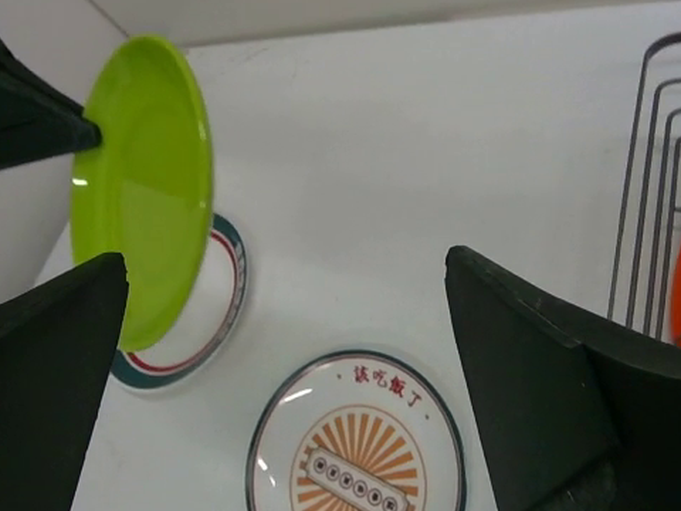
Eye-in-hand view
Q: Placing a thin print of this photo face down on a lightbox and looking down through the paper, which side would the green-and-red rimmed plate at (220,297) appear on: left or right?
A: Right
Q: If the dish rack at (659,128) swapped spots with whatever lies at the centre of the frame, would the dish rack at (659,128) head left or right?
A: Left
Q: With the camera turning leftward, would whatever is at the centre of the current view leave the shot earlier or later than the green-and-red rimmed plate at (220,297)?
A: Earlier
